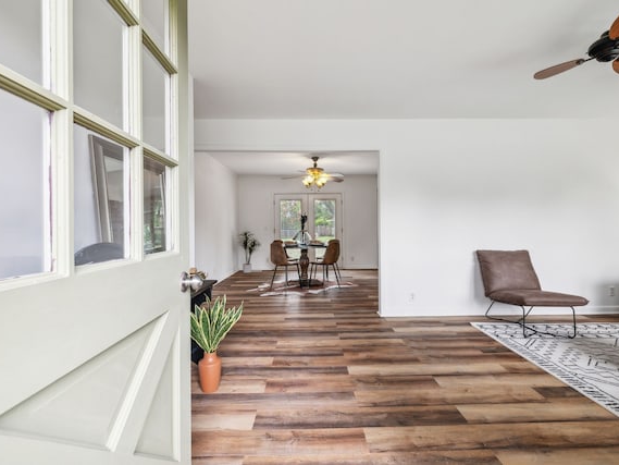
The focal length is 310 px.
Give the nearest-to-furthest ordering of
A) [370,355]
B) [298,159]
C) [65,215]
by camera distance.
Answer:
1. [65,215]
2. [370,355]
3. [298,159]

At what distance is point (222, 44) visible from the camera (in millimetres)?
2340

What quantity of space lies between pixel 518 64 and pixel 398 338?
8.90 ft

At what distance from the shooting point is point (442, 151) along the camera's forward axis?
397cm

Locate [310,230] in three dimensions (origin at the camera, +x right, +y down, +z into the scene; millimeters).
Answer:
(40, -62, 8471)

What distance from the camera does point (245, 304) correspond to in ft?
15.1

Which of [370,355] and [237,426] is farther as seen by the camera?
[370,355]

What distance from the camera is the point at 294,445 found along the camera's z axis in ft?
5.29

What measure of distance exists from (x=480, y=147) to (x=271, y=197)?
5527 millimetres

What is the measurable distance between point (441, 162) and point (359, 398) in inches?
122

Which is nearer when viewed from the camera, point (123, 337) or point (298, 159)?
point (123, 337)

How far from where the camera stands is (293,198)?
8476 mm

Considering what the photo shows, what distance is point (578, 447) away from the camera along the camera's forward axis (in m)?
1.57

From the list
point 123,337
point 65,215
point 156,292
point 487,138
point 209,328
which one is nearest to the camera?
point 65,215

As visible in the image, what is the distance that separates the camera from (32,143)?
0.52 m

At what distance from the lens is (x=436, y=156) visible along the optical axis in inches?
156

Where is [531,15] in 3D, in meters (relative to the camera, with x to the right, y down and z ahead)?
(1.45, -1.42, 1.99)

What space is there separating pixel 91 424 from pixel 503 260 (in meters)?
4.18

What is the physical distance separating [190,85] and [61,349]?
2.88 meters

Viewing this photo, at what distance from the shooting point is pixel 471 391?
2.09 m

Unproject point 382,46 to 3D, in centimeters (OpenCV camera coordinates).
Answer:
(55, -141, 234)

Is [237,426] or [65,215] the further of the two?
[237,426]

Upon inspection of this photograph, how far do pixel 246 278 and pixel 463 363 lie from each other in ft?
17.1
